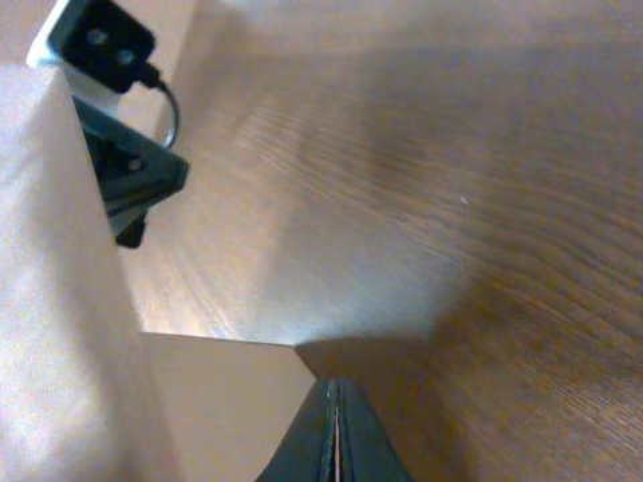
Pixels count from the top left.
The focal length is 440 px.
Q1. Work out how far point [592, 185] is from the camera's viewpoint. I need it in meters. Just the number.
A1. 0.157

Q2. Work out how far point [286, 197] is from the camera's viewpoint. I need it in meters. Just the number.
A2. 0.348

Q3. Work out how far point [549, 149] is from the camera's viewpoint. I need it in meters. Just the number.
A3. 0.174

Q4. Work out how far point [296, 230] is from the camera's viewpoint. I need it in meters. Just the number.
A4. 0.323

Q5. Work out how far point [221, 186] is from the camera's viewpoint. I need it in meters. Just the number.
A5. 0.469

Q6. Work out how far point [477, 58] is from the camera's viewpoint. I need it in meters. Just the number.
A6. 0.216

